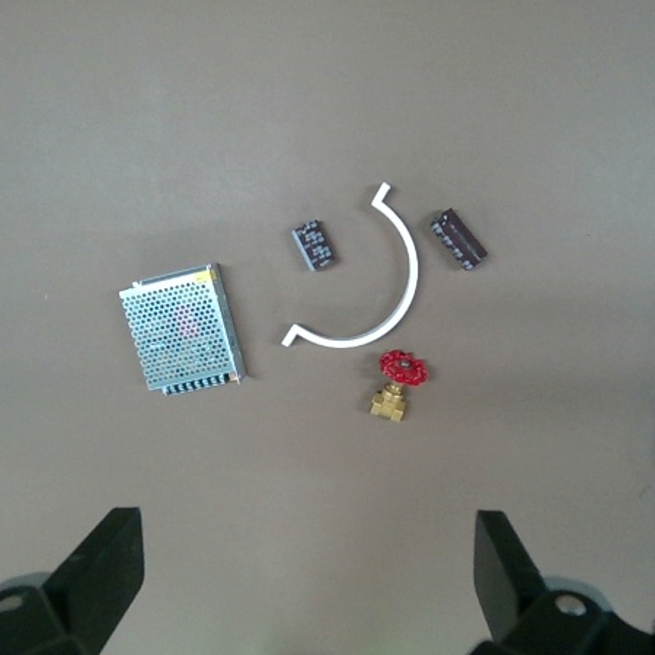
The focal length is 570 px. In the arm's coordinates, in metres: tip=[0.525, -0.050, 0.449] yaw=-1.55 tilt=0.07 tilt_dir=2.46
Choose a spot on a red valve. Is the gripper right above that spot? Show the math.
Red valve: pixel (405, 368)
Going straight down, the gripper lands at: (352, 327)
Gap right in the image: about 0.055 m
Gap up in the image: about -0.039 m
Image right, in the arm's axes = (cos(yaw), sin(yaw)) = (cos(-1.55), sin(-1.55)) = (0.021, -1.000)
Image up, in the arm's axes = (-sin(yaw), cos(yaw)) = (1.000, 0.021)
Move = gap right * image right + gap up * image up = 0.055 * (0.021, -1.000) + (-0.039) * (1.000, 0.021) = (-0.038, -0.056) m
New position = tip + move = (0.525, -0.050) + (-0.038, -0.056) = (0.487, -0.106) m
Length of the move = sqrt((-0.038)^2 + (-0.056)^2) = 0.068 m
Lined up (within 0.02 m)? 0.068 >= 0.02, so no
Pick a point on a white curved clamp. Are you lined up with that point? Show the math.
White curved clamp: pixel (379, 205)
Going straight down, the gripper lands at: (352, 327)
Gap right in the image: about 0.030 m
Gap up in the image: about 0.127 m
Image right, in the arm's axes = (cos(yaw), sin(yaw)) = (cos(-1.55), sin(-1.55)) = (0.021, -1.000)
Image up, in the arm's axes = (-sin(yaw), cos(yaw)) = (1.000, 0.021)
Move = gap right * image right + gap up * image up = 0.030 * (0.021, -1.000) + 0.127 * (1.000, 0.021) = (0.128, -0.027) m
New position = tip + move = (0.525, -0.050) + (0.128, -0.027) = (0.653, -0.077) m
Length of the move = sqrt(0.128^2 + (-0.027)^2) = 0.131 m
Lined up (within 0.02 m)? 0.131 >= 0.02, so no
